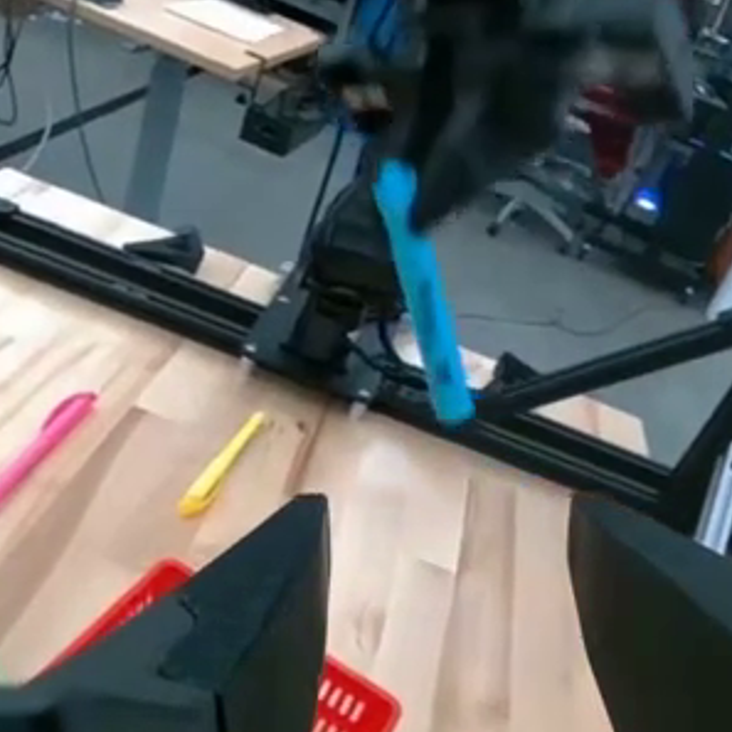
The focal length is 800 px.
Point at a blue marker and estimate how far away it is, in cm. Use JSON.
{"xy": [417, 269], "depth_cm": 34.1}
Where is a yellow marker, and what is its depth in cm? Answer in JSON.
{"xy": [205, 489], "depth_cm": 56.8}
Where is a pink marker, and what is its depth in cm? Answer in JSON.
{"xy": [72, 410], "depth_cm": 58.1}
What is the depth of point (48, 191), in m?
0.848
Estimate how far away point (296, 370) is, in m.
0.710
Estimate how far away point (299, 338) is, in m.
0.713
